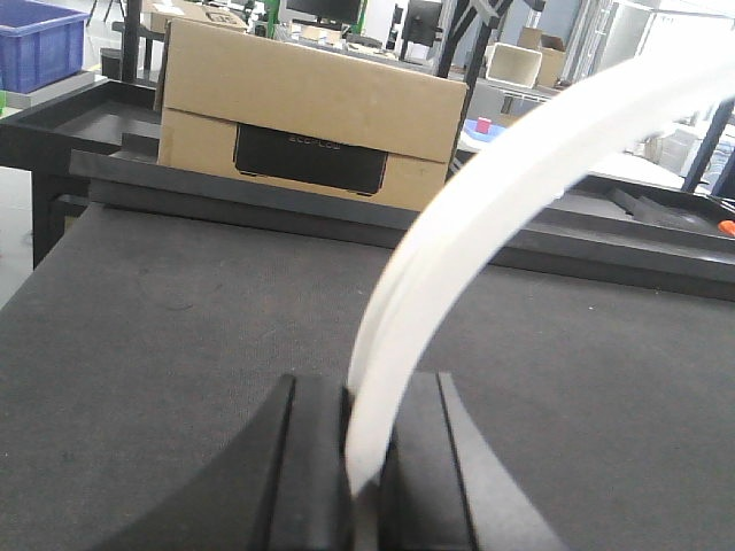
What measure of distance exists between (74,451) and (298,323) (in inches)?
11.64

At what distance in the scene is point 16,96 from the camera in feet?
4.200

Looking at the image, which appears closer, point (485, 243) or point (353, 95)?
point (485, 243)

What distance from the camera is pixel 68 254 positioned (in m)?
0.740

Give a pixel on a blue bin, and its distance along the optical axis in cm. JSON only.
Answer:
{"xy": [40, 40], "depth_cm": 137.3}

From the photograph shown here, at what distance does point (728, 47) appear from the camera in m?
0.081

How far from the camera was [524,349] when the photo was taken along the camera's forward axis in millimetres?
764

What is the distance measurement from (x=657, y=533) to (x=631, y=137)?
567 millimetres

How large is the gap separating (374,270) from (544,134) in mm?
796

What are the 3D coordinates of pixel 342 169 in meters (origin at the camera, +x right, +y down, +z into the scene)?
(-0.019, -0.132, 0.919)

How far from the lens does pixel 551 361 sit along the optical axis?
753 mm

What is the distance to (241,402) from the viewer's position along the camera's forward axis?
555 mm

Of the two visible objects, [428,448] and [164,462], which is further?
[164,462]

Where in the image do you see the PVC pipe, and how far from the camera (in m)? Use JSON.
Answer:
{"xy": [481, 195], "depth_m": 0.084}

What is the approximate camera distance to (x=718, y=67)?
78mm

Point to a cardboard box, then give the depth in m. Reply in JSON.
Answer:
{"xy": [303, 121], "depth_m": 0.880}

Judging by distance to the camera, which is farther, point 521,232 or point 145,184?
point 521,232

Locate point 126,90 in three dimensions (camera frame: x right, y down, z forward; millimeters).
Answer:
(-677, -478, 1697)

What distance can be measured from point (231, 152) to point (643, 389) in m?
0.671

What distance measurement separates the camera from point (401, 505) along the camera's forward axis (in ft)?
0.243
